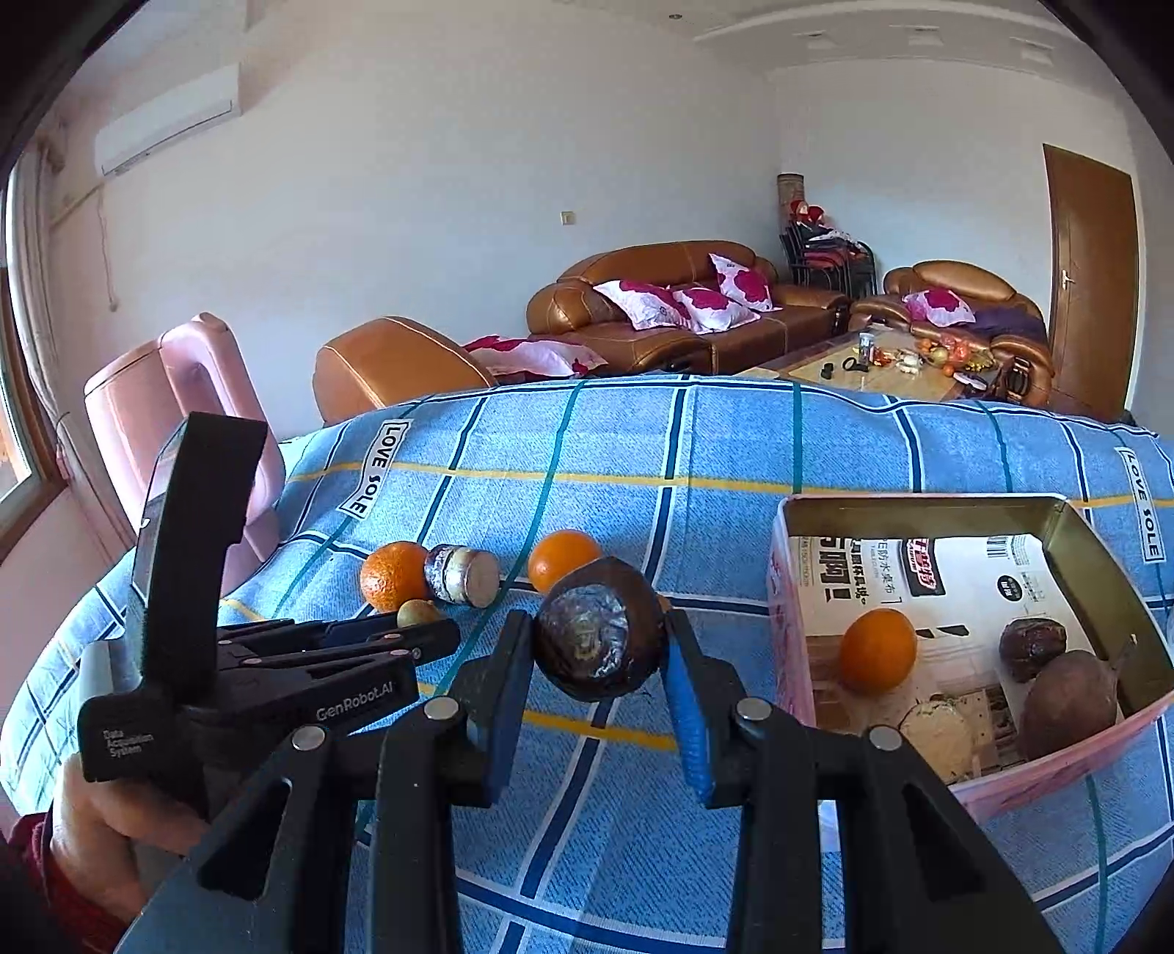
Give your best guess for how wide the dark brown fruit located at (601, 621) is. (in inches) Looks like 1.4 in.
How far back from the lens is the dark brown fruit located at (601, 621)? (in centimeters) Somewhere near 10.9 cm.
